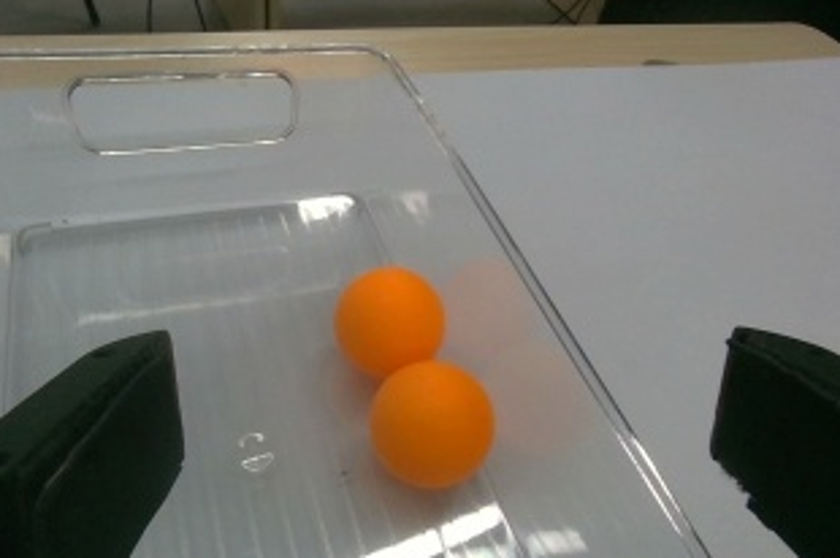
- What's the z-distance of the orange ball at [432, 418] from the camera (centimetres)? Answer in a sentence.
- The camera is separated from the orange ball at [432, 418] by 17.6 cm.
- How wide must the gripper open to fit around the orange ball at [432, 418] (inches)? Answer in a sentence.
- The orange ball at [432, 418] measures 1.5 in across.
